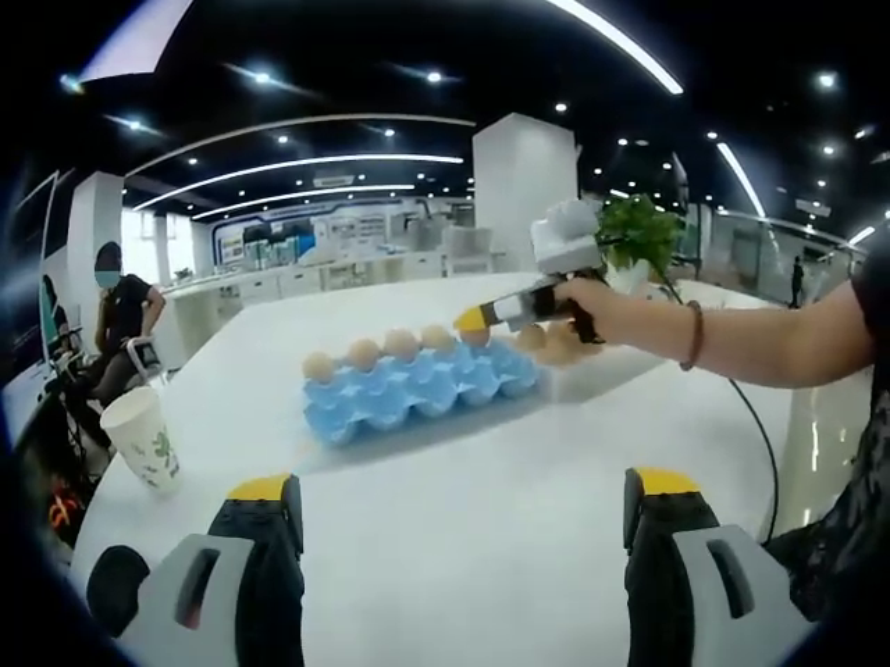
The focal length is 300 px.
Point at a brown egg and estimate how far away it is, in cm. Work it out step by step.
Location: (399, 343)
Edge pixels: (385, 337), (418, 351)
Apparent size = √((418 - 385)² + (351 - 337)²) = 36 px
Actual size ≈ 4.2 cm
Depth = focal length · actual size / apparent size = 300 · 4.2 / 36 = 35.0 cm
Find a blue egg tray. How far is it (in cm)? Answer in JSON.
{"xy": [378, 399], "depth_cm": 26.2}
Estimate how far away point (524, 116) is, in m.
2.87
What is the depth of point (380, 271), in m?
2.90
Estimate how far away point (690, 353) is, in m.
0.22
